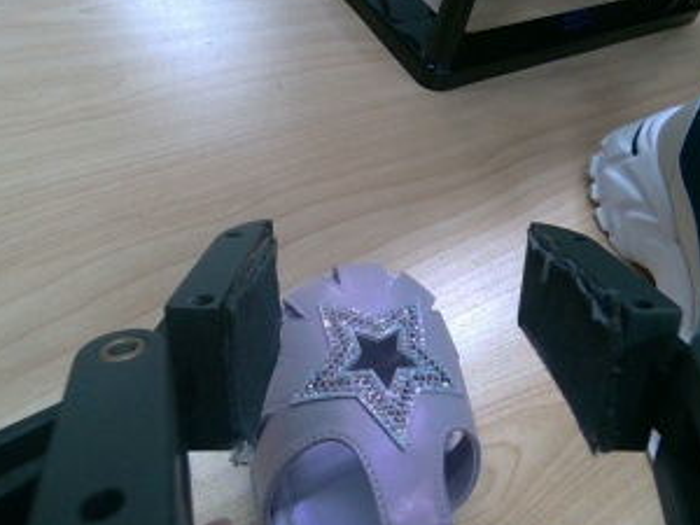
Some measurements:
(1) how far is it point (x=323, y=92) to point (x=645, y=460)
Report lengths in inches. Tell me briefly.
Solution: I'd say 8.9 inches.
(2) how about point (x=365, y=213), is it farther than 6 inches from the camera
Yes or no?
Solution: yes
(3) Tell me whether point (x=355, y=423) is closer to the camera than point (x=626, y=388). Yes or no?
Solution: no
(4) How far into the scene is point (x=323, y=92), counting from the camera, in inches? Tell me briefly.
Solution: The depth is 10.8 inches.
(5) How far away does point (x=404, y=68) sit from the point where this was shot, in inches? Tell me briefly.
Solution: Depth: 11.6 inches.
